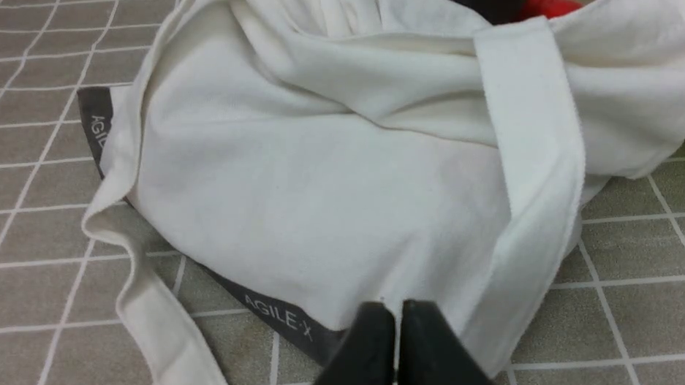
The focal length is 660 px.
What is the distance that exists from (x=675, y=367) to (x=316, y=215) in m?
0.153

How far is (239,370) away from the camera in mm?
268

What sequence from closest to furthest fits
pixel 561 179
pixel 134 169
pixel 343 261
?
pixel 561 179, pixel 343 261, pixel 134 169

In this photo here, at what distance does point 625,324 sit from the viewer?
0.886 ft

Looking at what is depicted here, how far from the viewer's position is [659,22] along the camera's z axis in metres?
0.238

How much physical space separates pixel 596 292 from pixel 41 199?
28.0 centimetres

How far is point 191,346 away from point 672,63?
0.220 meters

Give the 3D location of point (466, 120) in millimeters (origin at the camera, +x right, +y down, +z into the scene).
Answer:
(47, -27, 249)

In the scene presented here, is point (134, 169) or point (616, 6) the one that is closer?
point (616, 6)

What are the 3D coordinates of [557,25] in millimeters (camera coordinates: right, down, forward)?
(75, -59, 227)

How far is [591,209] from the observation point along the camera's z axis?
32.1 cm

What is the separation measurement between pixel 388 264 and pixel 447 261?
0.021m

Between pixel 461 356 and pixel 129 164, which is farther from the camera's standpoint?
pixel 129 164

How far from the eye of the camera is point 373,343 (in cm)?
9.8

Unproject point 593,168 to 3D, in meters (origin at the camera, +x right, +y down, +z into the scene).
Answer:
(0.107, -0.010, 0.276)

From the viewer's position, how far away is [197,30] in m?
0.269

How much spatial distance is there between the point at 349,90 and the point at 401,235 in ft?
0.196

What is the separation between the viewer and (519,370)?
0.258 metres

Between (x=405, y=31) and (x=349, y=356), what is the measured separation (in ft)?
0.541

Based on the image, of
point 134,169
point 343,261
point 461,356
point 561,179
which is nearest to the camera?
point 461,356

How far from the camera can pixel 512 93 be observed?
22.2 cm

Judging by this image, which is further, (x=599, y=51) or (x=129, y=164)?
(x=129, y=164)

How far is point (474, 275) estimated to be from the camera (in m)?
0.237
